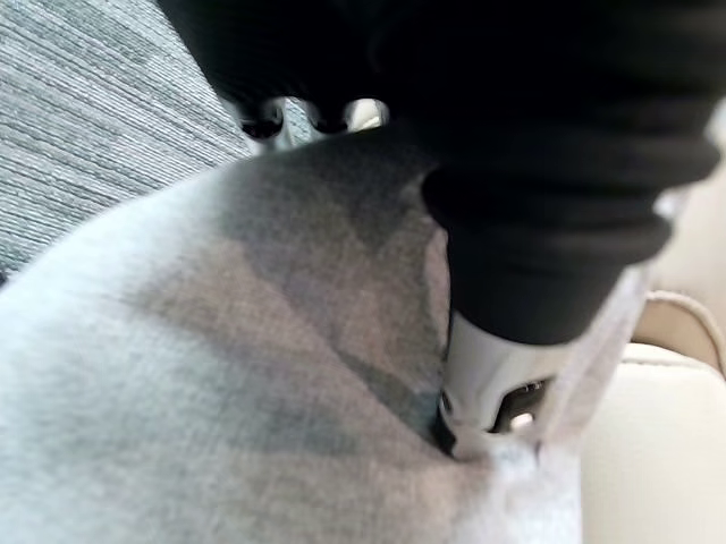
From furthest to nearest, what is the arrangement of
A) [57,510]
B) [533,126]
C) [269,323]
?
[269,323] → [57,510] → [533,126]

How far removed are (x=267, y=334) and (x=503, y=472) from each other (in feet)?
0.24

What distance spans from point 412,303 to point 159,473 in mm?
76

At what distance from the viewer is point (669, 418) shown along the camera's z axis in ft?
0.38

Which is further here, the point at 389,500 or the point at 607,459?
the point at 607,459

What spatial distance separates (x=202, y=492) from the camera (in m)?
0.07

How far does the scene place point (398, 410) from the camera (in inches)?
3.69

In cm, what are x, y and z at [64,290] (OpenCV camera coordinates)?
(-8.7, 0.2, 9.6)

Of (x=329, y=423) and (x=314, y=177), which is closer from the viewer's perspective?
(x=329, y=423)

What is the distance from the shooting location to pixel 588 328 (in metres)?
0.07

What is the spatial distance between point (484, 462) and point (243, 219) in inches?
4.02

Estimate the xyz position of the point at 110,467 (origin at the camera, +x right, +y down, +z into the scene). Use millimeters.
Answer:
(-57, 40, 75)

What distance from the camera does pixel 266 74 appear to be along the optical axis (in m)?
0.08

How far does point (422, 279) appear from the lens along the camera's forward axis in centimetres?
11.0

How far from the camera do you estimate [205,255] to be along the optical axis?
0.11 metres

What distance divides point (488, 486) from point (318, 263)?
0.08 metres

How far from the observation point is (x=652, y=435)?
114 millimetres

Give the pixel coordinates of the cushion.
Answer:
(227, 375)
